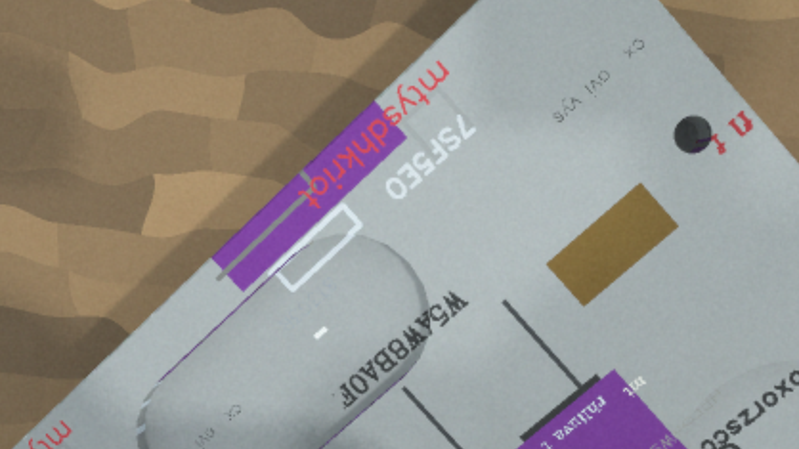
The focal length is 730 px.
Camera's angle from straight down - 10 degrees
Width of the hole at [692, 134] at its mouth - 6 millimeters
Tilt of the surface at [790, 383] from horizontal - 0 degrees
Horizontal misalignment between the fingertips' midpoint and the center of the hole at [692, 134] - 76 millimeters
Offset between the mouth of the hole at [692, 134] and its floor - 10 millimeters
